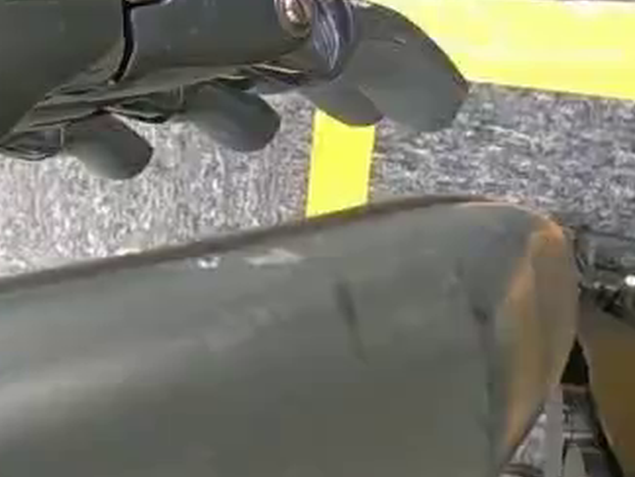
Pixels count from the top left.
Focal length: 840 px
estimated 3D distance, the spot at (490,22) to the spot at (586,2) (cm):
6.6
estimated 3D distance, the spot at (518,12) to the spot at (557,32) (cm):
3.2
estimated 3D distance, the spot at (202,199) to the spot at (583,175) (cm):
34.7
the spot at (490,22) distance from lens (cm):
61.6
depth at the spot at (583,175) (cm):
58.9
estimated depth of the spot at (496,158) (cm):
62.2
